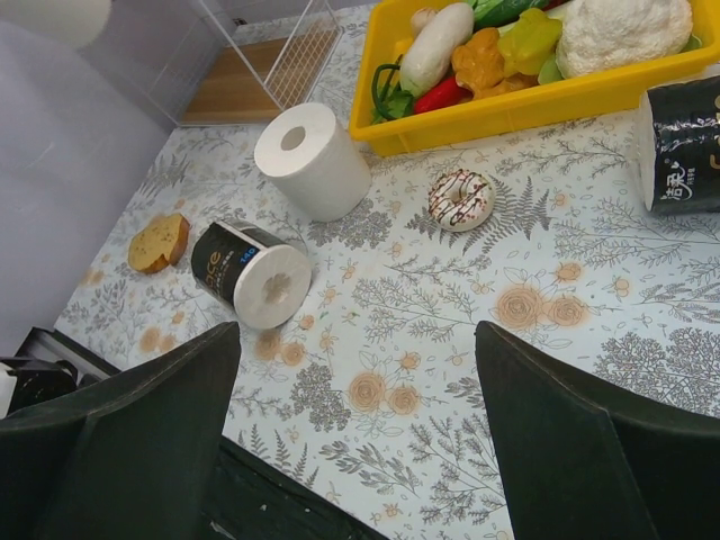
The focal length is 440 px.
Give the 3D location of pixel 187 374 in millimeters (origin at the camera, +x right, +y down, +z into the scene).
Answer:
(-41, 23, 104)

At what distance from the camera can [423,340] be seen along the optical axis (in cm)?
44.5

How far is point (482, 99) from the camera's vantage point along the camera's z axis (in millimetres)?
461

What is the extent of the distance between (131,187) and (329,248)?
1.714ft

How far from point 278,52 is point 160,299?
479mm

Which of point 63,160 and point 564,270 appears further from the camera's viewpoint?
point 63,160

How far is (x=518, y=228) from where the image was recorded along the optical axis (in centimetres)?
45.1

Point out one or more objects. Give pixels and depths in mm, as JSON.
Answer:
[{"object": "bin", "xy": [506, 110], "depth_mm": 469}]

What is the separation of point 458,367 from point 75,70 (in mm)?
791

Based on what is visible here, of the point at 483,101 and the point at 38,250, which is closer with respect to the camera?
the point at 483,101

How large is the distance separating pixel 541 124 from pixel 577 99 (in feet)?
0.156

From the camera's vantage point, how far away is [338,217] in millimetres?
564

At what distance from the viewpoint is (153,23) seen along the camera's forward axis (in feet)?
2.721

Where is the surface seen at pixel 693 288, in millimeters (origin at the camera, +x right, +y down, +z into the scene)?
(274, 11, 360)

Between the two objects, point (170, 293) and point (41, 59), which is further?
point (41, 59)

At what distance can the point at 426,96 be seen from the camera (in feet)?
1.768

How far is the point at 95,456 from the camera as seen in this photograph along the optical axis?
69 mm

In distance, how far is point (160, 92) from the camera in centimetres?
83.8
